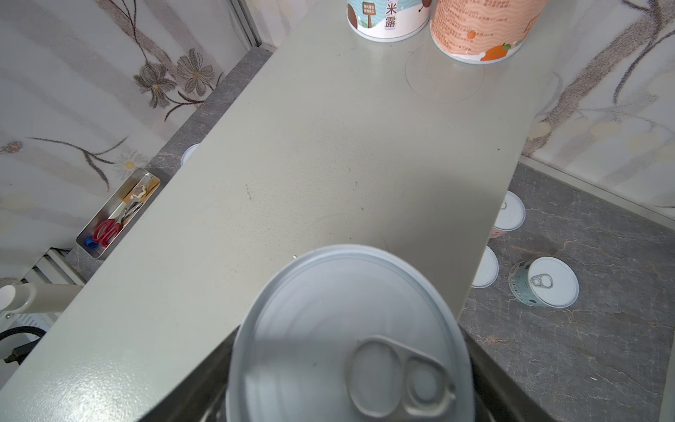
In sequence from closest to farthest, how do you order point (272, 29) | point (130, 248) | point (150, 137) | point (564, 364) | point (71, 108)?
point (130, 248) < point (564, 364) < point (71, 108) < point (150, 137) < point (272, 29)

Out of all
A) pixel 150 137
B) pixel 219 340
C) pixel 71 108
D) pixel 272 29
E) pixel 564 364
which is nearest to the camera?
pixel 219 340

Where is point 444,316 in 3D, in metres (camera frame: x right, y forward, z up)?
(0.030, 0.073, -0.033)

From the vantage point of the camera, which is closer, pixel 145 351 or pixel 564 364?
pixel 145 351

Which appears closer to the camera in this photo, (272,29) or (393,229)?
(393,229)

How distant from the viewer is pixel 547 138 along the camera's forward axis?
50.2cm

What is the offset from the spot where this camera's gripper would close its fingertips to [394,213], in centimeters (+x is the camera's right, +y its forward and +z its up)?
(3.2, 6.0, 4.4)

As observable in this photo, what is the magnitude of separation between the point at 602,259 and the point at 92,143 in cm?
108.9

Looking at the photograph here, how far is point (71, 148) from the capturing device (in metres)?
0.51

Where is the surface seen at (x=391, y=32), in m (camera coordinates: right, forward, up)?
(0.036, 0.196, 0.131)

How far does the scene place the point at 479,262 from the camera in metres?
0.14

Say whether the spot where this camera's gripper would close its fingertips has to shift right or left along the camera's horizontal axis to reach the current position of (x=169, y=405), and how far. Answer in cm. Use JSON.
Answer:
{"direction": "left", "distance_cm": 4.2}

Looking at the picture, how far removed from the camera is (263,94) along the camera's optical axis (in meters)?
0.20

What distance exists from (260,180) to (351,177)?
0.212 ft

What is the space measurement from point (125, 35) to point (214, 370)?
2.373 ft

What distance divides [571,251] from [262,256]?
0.58 meters

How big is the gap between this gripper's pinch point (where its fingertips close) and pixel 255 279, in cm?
7.7

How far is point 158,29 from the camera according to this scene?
54.9 cm

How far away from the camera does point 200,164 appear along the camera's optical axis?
179 millimetres

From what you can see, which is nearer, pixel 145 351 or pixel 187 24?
pixel 145 351

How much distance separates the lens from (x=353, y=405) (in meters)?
0.07

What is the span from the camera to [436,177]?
160mm

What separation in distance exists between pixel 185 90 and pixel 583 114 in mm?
918

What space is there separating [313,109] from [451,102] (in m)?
0.10

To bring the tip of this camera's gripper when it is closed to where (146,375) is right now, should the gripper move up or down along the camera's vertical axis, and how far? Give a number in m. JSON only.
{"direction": "down", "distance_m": 0.041}

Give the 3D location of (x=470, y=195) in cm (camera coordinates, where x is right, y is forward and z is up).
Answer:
(8.0, 15.4, 0.4)

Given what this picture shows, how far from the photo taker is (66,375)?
13.9 cm
